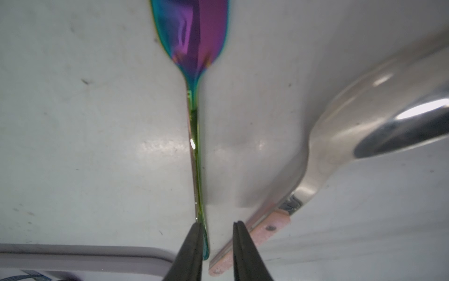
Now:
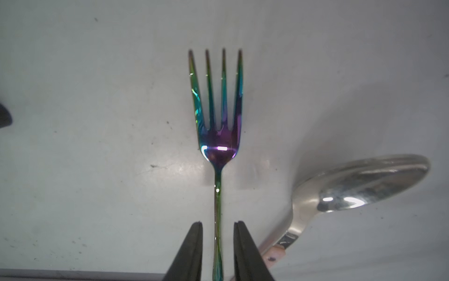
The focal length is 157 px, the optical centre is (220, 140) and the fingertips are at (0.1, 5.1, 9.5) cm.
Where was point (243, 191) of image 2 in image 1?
[234, 128]
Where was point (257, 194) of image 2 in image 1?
[256, 133]
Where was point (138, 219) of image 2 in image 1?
[89, 178]
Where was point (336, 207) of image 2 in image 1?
[385, 149]
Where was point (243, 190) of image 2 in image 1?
[234, 126]
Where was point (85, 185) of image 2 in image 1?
out of view
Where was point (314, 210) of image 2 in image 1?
[345, 155]
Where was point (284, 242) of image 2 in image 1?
[289, 207]
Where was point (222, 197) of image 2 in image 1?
[202, 140]
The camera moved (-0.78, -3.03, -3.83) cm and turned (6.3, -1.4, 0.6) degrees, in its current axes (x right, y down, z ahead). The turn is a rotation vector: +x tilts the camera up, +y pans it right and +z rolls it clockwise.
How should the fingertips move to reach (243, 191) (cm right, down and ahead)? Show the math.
In image 1: (234, 128)
Lens distortion: small, but non-square pixels can throw off triangulation
Estimated depth ≈ 10.9 cm
Right of the camera ≈ 1.6 cm
Down from the camera ≈ 3.3 cm
Offset = (right, down, depth) - fingertips = (1.6, 3.3, 10.9) - (0.1, 5.1, 9.5) = (1.5, -1.8, 1.4) cm
Would closing now pinch that exact spot? no
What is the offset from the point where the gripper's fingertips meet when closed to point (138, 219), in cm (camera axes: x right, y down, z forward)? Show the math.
In image 1: (89, 178)
Lens distortion: small
With the camera's turn undone = (89, 178) rotated by (-6.3, 1.4, -0.6) degrees = (92, 197)
Shift in x = 92 - 138 = -46 px
Pixels from centre = 92 - 220 = -128 px
Depth = (focal length · move right - pixels from centre · move ahead) / shift = (157 · (-0.78) - (-128) · (-3.83)) / (-46) = (-122.46 - 490.24) / (-46) = -612.7 / (-46) = 13.3 cm
Right of the camera ≈ -6.9 cm
Down from the camera ≈ 6.2 cm
Offset = (right, down, depth) - fingertips = (-6.9, 6.2, 13.3) - (0.1, 5.1, 9.5) = (-7.0, 1.1, 3.8) cm
Would closing now pinch that exact spot? no
